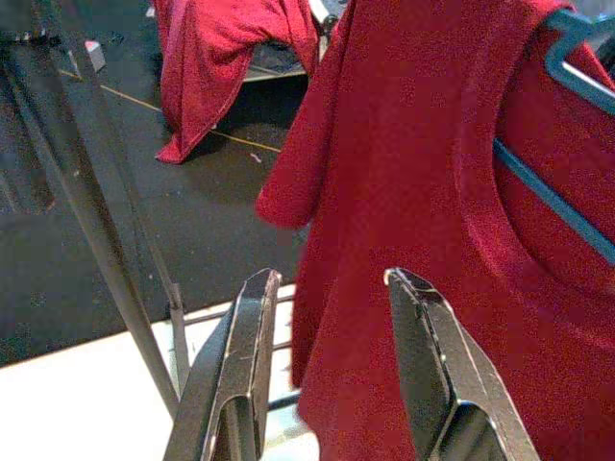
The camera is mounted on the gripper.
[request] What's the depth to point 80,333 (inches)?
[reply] 34.9 inches
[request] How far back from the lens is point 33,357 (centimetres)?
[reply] 85.1 centimetres
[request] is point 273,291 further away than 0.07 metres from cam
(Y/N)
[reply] Y
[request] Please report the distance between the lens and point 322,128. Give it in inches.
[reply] 14.2 inches
